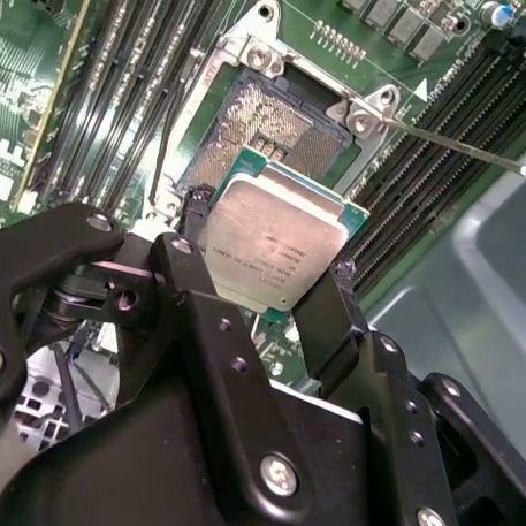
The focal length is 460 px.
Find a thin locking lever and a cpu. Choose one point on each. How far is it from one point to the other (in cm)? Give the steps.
Thin locking lever: pixel (460, 145), depth ≈ 13.4 cm
Cpu: pixel (279, 237), depth ≈ 14.8 cm
Gap across the image ≈ 5.8 cm
Depth gap = 14.8 − 13.4 = 1.4 cm
Distance = √(gap across the image² + depth gap²) = √(5.8² + 1.4²) = 6.0 cm
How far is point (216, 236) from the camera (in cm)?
14.8
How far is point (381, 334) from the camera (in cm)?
12.7
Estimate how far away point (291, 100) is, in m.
0.17
